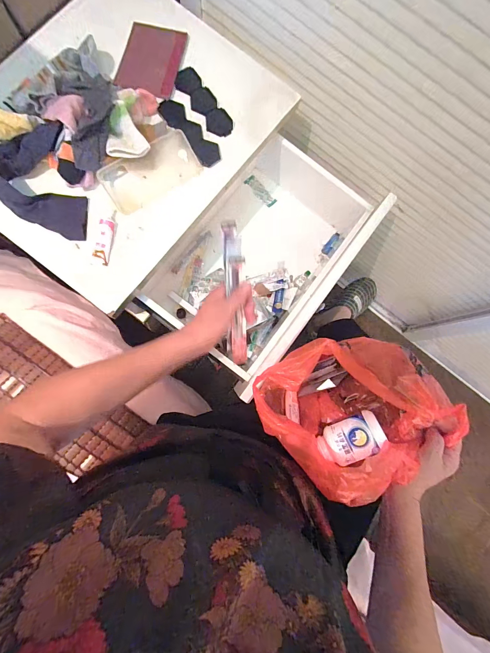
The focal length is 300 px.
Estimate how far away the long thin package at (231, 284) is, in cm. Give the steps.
Edges: (231, 221), (238, 365)
Real span: about 22.3 cm
Apparent span = sqrt((238 - 231)^2 + (365 - 221)^2) = 144 px
Distance = focal length * real span / apparent span = 300 * 22.3 / 144 = 46.5 cm
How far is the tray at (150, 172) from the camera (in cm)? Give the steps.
Edges: (107, 195), (191, 148)
Real span: about 16.6 cm
Apparent span = sqrt((191 - 107)^2 + (195 - 148)^2) = 96 px
Distance = focal length * real span / apparent span = 300 * 16.6 / 96 = 51.9 cm
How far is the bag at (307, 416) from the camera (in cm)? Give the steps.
Edges: (291, 351), (408, 483)
Real span: about 26.6 cm
Apparent span = sqrt((408 - 291)^2 + (483 - 351)^2) = 176 px
Distance = focal length * real span / apparent span = 300 * 26.6 / 176 = 45.3 cm
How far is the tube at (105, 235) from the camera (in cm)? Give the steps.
Edges: (113, 211), (102, 265)
Real span: about 9.4 cm
Apparent span = sqrt((113 - 102)^2 + (265 - 211)^2) = 55 px
Distance = focal length * real span / apparent span = 300 * 9.4 / 55 = 51.3 cm
